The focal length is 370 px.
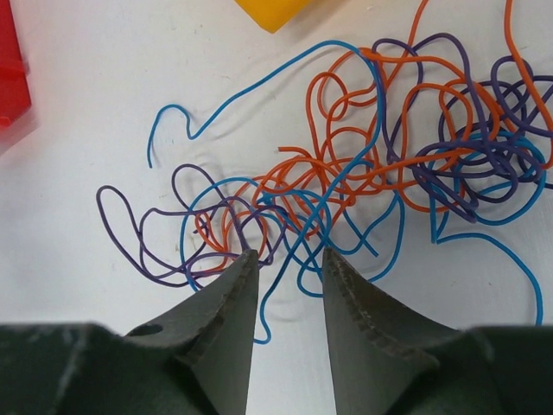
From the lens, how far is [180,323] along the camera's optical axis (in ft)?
0.253

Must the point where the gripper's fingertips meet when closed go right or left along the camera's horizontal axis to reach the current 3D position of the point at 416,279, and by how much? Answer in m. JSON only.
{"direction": "right", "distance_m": 0.058}

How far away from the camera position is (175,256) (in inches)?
10.08

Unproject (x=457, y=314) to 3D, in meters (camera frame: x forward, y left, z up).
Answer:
(0.156, -0.078, -0.046)

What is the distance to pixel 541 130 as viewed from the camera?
0.132m

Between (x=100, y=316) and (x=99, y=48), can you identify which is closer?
(x=99, y=48)

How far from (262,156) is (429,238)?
98mm

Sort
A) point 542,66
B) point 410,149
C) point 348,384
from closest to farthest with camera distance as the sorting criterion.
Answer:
point 348,384
point 542,66
point 410,149

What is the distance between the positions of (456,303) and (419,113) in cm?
8.3

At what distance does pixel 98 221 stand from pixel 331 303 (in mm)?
252

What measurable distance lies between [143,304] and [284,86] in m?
0.190

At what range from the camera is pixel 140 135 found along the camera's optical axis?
0.879 ft

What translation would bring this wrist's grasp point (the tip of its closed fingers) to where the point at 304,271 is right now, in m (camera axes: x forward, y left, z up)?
(0.050, -0.010, -0.015)

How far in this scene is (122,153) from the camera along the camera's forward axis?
0.281 meters

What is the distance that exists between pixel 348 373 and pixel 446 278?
0.326 ft

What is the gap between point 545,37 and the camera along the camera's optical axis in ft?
0.433

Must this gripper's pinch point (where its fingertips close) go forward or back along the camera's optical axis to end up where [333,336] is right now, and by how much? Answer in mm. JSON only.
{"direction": "back", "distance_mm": 44}

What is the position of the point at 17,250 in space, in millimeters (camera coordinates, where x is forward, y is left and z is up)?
(394, 267, -44)

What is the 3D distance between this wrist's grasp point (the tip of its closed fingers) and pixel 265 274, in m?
0.068

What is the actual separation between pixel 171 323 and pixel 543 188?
5.48 inches

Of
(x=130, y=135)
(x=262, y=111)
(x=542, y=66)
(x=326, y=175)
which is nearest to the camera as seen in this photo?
(x=542, y=66)

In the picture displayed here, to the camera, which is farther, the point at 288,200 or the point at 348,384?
the point at 288,200

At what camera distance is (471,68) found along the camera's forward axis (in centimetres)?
14.6

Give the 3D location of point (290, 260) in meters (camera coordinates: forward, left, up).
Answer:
(0.203, -0.008, -0.029)

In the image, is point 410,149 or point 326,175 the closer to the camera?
point 410,149

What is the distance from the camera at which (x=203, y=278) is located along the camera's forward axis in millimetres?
242

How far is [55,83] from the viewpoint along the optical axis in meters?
0.326
